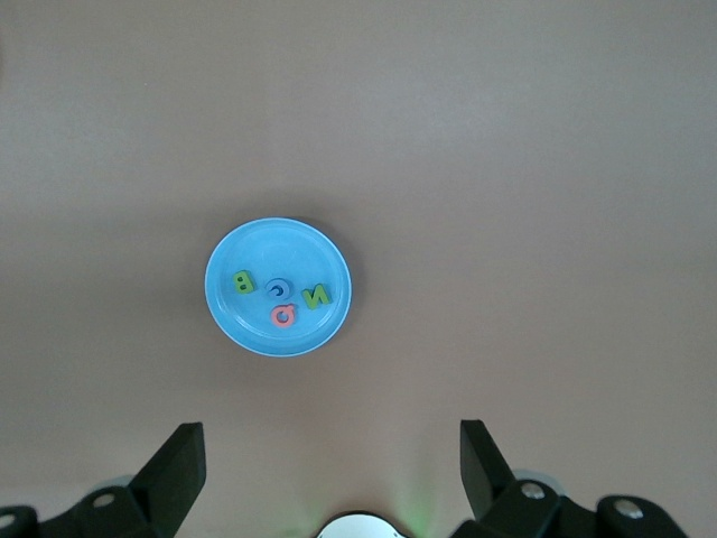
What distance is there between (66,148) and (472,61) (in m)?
0.535

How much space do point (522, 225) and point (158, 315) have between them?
0.529 metres

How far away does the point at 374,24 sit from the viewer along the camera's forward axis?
52.5 cm

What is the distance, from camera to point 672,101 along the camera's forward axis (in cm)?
54.7

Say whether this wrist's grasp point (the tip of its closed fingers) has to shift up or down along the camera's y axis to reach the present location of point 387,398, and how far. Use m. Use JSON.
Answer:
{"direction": "down", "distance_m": 0.134}

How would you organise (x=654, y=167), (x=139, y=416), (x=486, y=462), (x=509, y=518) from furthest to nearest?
1. (x=139, y=416)
2. (x=654, y=167)
3. (x=486, y=462)
4. (x=509, y=518)

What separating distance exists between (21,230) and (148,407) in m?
0.309

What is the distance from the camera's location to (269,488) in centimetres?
70.3

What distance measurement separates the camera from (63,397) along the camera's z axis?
2.164 feet

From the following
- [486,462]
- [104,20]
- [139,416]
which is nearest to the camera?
[486,462]

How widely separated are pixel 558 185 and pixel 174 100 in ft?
1.681

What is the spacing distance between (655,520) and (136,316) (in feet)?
2.166

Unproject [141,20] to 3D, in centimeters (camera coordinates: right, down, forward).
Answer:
(-26.7, -30.5, 52.4)

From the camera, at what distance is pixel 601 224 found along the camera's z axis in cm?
58.9

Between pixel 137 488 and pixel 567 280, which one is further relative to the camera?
pixel 567 280

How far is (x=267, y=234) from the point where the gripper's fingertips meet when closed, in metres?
0.452

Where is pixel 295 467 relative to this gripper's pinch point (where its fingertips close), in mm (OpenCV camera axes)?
(-95, 257, 529)

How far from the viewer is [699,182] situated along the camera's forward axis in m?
0.573

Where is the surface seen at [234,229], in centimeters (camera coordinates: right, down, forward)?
(-17.2, -5.7, 59.2)

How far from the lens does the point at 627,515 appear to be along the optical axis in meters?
0.092

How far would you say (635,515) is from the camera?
9.1 cm

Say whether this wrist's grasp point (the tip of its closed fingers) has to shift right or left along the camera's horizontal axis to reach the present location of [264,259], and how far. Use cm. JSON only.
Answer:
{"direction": "left", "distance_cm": 12.1}

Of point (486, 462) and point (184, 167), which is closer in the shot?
point (486, 462)

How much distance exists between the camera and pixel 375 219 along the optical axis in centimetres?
58.8

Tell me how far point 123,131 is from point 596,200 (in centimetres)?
63.1

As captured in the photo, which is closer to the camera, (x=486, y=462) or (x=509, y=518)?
(x=509, y=518)

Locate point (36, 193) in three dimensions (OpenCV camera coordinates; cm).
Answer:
(-43.7, -10.4, 57.8)
